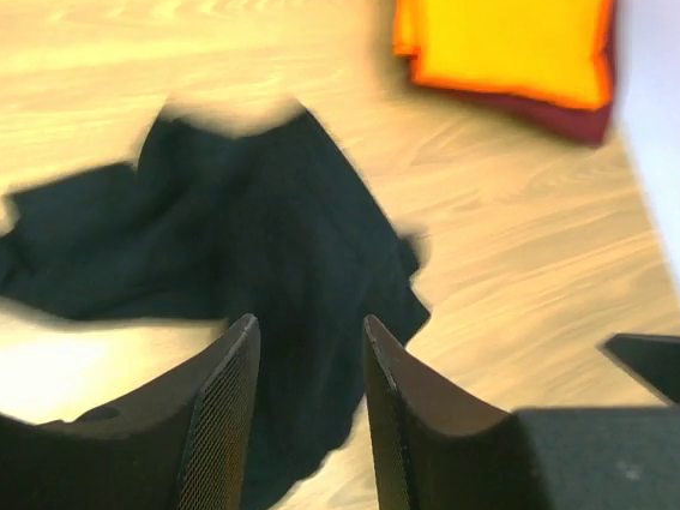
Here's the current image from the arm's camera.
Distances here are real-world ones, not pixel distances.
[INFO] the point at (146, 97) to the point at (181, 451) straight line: 38.0 centimetres
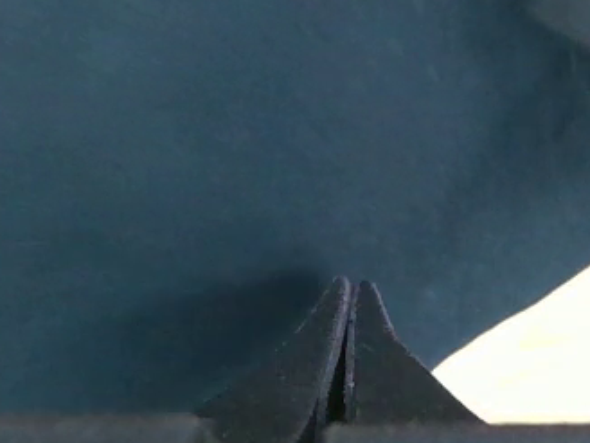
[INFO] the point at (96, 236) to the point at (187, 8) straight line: 5.5 centimetres
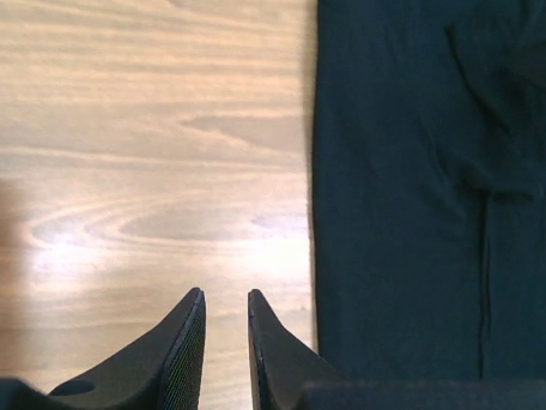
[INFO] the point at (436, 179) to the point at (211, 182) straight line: 18.8 centimetres
